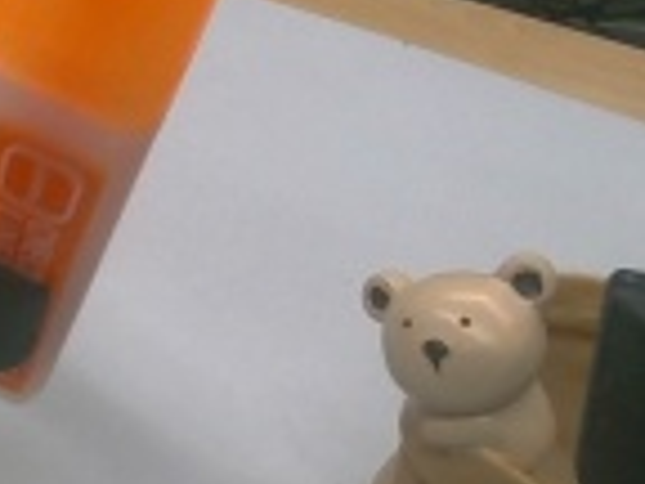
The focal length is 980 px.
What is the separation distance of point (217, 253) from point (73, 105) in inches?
9.16

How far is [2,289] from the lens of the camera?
0.14 m

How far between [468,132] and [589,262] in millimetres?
87

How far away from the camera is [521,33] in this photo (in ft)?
1.74

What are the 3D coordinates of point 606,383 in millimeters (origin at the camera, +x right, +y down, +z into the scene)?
(25, 13, 98)

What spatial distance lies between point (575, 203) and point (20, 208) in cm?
28.6

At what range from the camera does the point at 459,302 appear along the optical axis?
0.18 meters

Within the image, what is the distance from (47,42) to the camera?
111 millimetres

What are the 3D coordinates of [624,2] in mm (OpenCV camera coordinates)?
(547, -453, 2047)

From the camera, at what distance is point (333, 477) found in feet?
0.90

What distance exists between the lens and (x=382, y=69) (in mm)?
460

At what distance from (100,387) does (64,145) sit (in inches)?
7.20

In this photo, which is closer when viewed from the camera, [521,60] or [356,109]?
[356,109]

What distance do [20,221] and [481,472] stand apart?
0.10 metres

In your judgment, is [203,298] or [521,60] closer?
[203,298]

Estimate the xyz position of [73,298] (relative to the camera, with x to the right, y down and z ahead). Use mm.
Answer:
(-39, 9, 149)

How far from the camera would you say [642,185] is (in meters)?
0.40

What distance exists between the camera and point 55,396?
0.29m

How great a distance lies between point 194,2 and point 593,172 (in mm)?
318

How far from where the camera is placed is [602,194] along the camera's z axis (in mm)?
392

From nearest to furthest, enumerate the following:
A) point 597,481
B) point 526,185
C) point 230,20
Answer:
1. point 597,481
2. point 526,185
3. point 230,20

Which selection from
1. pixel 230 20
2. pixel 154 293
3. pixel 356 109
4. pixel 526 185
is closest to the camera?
pixel 154 293
